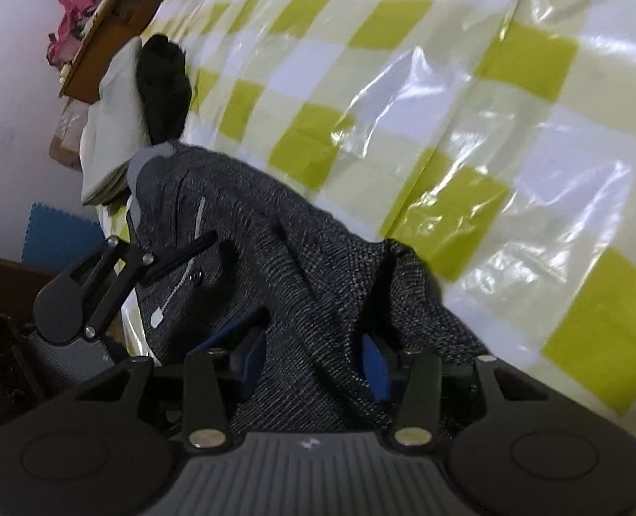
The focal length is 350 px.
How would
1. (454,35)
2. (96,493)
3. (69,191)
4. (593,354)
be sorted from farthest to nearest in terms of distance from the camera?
(69,191) → (454,35) → (593,354) → (96,493)

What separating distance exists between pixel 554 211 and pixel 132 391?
173 millimetres

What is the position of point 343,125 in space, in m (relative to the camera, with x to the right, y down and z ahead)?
(0.017, -0.087, 0.217)

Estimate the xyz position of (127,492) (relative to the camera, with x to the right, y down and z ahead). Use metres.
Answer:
(-0.029, 0.036, 0.038)

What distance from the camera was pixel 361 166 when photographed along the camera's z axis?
0.20 meters

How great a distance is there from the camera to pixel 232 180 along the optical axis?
0.823 ft

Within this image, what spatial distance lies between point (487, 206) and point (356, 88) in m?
0.12

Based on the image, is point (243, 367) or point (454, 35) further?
point (454, 35)

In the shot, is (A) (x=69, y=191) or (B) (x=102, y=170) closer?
(B) (x=102, y=170)

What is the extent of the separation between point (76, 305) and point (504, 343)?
0.26 metres

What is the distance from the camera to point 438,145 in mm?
176

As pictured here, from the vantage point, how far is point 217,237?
249 millimetres

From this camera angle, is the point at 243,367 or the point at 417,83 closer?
the point at 243,367

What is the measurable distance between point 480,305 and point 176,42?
0.60 meters

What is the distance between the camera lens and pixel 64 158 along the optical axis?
4.883 ft

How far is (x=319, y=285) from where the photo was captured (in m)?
0.17

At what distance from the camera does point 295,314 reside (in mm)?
168

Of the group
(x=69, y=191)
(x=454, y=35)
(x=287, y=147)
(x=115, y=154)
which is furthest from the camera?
(x=69, y=191)

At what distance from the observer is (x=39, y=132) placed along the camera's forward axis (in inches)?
55.54

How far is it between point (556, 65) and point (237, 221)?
22.4cm

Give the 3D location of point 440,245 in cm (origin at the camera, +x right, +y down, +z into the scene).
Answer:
(6.1, -0.6, 16.5)

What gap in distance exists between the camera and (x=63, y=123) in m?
1.41

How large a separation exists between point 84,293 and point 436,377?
0.23 metres
